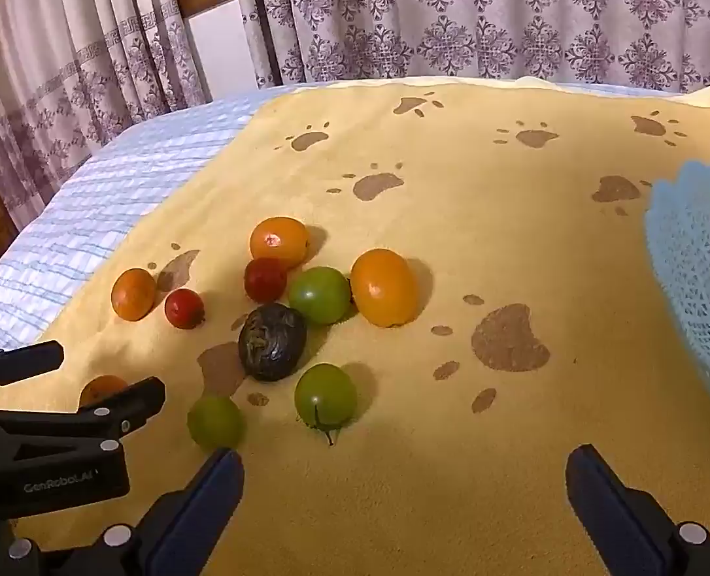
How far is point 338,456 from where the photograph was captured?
0.531ft

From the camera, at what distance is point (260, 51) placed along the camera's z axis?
769mm

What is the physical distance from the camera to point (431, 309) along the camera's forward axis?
213mm

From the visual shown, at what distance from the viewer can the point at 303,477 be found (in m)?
0.16

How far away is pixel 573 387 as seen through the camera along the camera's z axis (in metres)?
0.15

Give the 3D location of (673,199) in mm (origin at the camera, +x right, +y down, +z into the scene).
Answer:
(167, -54, 162)

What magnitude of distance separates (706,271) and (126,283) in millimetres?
378

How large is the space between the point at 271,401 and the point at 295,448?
0.03 metres

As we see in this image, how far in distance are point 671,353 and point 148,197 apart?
0.55 metres

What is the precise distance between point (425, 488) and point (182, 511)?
10.0 cm

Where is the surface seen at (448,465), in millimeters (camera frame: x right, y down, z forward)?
(37, 71, 146)

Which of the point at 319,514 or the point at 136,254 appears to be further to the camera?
the point at 136,254

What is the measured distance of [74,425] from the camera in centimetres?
11.9

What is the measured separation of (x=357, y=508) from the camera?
14.2cm

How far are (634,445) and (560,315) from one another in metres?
0.08

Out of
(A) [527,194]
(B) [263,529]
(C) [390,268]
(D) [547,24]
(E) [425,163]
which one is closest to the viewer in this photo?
(B) [263,529]

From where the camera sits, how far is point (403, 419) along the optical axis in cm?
16.8

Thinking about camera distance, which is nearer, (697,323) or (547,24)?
(697,323)

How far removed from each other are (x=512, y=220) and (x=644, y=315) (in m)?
0.11

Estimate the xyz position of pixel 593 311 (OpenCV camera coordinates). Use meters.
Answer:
(0.121, 0.009, 0.178)

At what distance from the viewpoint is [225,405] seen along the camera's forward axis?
0.589ft

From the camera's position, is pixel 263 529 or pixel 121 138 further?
pixel 121 138

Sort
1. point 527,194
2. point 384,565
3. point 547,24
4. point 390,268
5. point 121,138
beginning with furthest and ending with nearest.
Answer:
point 121,138 → point 547,24 → point 527,194 → point 390,268 → point 384,565
